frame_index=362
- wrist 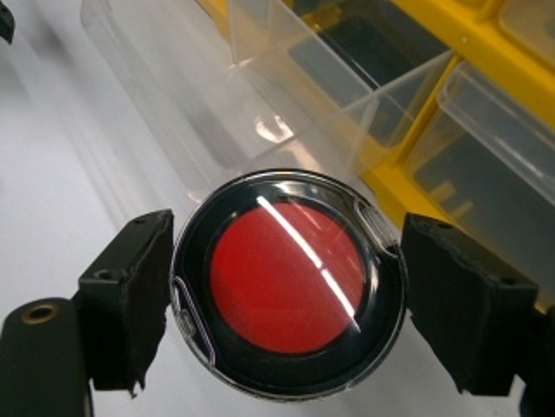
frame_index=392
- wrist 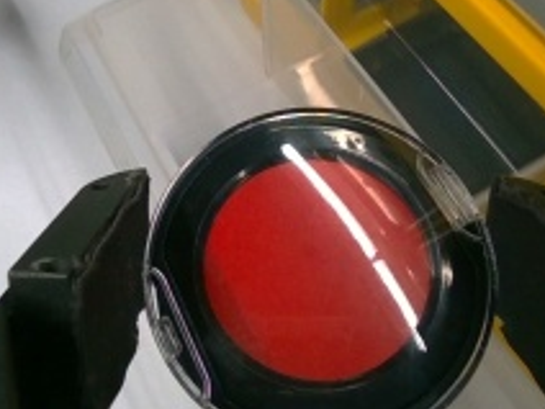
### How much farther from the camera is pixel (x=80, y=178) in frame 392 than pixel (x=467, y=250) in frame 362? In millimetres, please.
190

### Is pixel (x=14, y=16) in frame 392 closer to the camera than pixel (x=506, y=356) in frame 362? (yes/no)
no

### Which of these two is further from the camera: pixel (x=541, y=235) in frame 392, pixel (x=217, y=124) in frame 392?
pixel (x=217, y=124) in frame 392

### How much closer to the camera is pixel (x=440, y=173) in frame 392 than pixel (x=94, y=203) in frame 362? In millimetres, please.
140

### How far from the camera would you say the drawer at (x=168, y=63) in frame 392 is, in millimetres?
295

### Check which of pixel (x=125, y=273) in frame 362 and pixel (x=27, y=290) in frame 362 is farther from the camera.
pixel (x=27, y=290) in frame 362

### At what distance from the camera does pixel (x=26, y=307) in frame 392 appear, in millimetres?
63

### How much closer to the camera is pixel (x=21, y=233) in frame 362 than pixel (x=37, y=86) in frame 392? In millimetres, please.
69

